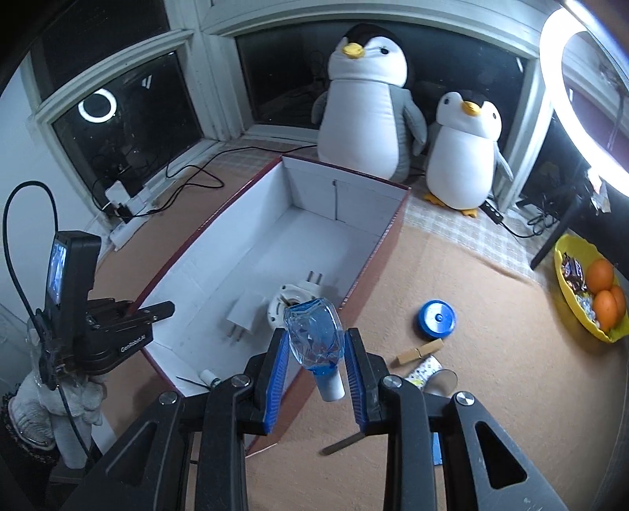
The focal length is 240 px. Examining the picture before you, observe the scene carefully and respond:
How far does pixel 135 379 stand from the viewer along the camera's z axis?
25.5cm

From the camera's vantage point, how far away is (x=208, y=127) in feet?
1.835

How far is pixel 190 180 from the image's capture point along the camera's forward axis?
50.2 cm

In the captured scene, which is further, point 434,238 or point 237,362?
point 434,238

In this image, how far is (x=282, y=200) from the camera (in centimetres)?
37.5

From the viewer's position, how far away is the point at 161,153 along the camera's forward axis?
1.629ft

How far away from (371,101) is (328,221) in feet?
0.686

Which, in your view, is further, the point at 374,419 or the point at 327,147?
the point at 327,147

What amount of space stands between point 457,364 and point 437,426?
0.753 feet

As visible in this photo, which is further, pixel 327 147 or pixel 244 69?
pixel 244 69

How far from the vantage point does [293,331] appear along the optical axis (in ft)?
0.406

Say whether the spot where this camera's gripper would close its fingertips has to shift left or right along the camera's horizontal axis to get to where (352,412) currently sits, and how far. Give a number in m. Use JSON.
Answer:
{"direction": "right", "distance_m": 0.038}

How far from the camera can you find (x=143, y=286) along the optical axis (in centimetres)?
34.4

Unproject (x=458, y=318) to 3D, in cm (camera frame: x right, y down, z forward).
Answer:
(18.5, 5.9, 27.3)

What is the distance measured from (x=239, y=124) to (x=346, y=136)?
1.323ft

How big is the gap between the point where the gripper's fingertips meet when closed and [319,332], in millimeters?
10

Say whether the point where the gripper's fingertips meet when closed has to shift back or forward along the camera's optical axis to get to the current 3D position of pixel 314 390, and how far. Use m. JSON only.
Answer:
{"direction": "forward", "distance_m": 0.116}

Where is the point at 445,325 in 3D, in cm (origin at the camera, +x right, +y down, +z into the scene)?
(15.5, 6.3, 25.8)

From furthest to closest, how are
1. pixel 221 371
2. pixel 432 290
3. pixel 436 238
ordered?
pixel 436 238 → pixel 432 290 → pixel 221 371

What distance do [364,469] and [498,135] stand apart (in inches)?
19.09

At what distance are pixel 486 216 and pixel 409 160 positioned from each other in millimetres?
183

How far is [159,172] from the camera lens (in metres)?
0.504

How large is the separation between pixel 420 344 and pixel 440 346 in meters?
0.026

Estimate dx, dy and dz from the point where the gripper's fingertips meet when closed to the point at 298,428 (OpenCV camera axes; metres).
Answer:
(-0.020, 0.131, 0.094)

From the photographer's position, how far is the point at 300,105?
50.0 centimetres

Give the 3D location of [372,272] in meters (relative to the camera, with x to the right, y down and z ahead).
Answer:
(0.058, 0.000, 0.245)

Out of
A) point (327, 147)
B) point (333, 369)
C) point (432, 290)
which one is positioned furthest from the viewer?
point (327, 147)
